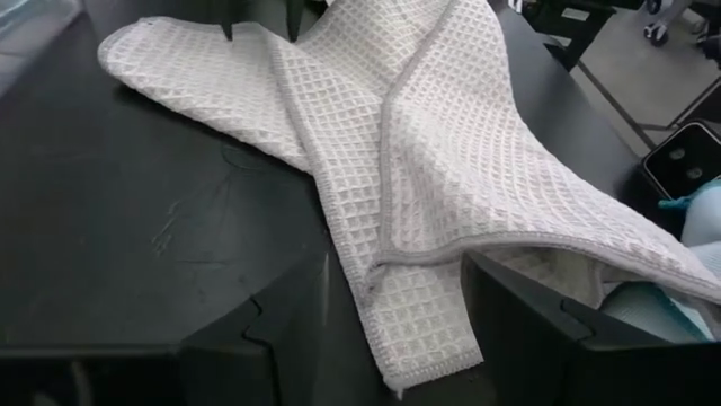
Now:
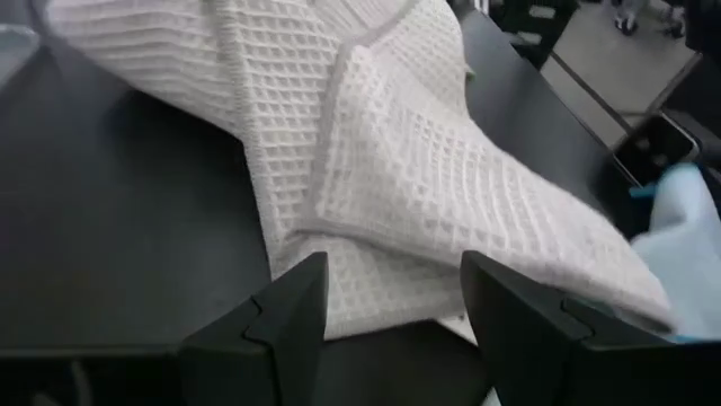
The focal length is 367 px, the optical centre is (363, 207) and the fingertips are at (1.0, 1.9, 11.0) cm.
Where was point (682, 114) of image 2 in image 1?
[715, 125]
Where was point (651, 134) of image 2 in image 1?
[686, 145]
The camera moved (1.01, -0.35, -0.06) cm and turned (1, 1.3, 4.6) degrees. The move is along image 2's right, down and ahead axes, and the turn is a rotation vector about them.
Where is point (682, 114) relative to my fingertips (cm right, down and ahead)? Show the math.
In image 1: (715, 125)
Lens distortion: small
Without the rotation = (715, 125) rotated by (-1, -1.3, -4.6) degrees = (691, 106)
Disparity in x = 691 - 682 = 9 px, too small to triangulate
Estimated depth ≈ 25.0 cm
Right of the camera ≈ 22.0 cm
Down from the camera ≈ -6.4 cm
From the fingertips = (right, down, depth) - fingertips = (22.0, -6.4, 25.0) - (1.0, 1.9, 11.0) = (21.0, -8.3, 14.0) cm
Between the fingers? no
